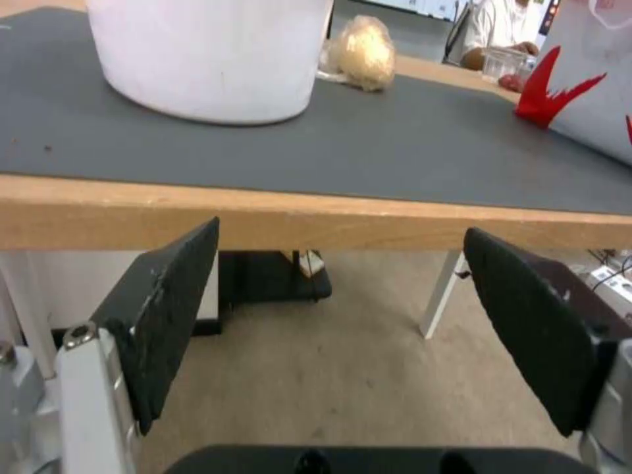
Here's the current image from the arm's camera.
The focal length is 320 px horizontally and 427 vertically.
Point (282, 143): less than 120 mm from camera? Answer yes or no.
no
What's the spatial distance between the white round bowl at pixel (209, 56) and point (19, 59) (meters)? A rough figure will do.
0.19
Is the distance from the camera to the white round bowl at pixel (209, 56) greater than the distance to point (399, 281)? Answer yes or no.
no
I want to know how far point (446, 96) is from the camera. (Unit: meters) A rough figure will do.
0.52
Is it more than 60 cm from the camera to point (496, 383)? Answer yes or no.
yes
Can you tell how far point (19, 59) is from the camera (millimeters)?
281
